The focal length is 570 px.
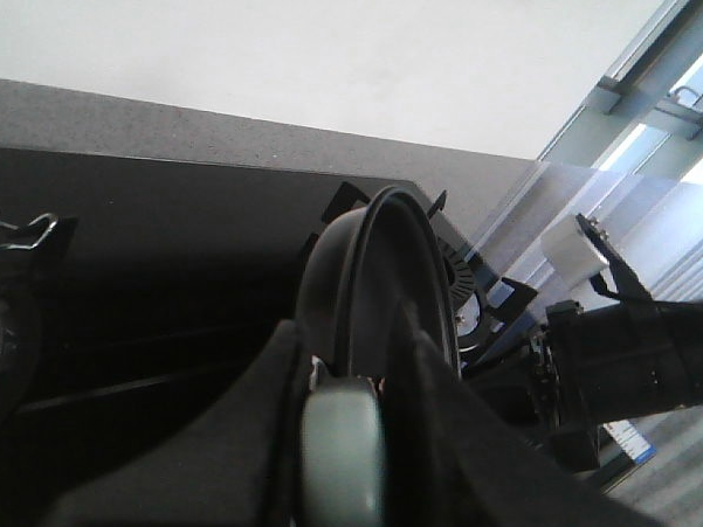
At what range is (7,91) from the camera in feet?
1.636

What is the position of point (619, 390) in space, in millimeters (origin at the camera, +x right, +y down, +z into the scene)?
(142, 67, 308)

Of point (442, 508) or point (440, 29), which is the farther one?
point (440, 29)

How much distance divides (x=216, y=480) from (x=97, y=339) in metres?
0.330

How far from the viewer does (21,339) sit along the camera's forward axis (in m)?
0.326

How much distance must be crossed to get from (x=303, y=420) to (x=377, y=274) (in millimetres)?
144

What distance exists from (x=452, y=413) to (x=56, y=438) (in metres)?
0.287

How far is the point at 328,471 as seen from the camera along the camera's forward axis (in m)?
0.089

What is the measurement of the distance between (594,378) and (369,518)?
0.859ft

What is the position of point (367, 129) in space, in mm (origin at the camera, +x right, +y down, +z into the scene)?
(23, -189, 799)

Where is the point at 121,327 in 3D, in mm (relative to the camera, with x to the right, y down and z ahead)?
(-148, 41, 374)

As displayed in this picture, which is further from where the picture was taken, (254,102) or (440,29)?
(440,29)

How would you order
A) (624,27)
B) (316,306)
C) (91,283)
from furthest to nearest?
(624,27)
(91,283)
(316,306)

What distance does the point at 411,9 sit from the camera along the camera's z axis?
67.4cm

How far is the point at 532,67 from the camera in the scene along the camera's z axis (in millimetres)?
897

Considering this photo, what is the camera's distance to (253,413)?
0.269 feet

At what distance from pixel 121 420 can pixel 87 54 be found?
0.351 m

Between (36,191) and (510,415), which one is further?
(36,191)

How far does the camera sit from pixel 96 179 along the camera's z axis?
1.545ft

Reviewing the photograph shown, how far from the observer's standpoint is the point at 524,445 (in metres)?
0.078

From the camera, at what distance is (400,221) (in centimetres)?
24.6

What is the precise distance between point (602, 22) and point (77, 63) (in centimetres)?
78.5

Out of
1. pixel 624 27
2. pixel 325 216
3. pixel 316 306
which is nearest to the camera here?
pixel 316 306
